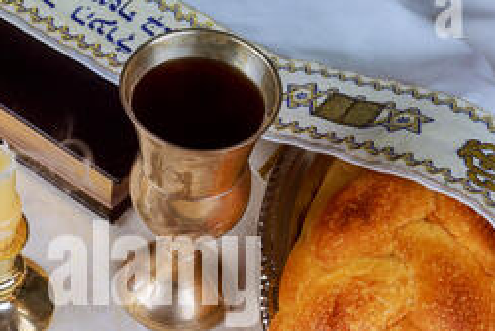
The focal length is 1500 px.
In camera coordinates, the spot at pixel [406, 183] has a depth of 864 millimeters.
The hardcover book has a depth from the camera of 943 millimeters.
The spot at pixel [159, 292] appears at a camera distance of 944 millimeters.
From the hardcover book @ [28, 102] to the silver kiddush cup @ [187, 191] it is 164 millimeters.
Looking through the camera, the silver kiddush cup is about 828 millimeters away.
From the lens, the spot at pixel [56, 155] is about 950 millimeters away.
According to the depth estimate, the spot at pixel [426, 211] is 855 millimeters from the camera.
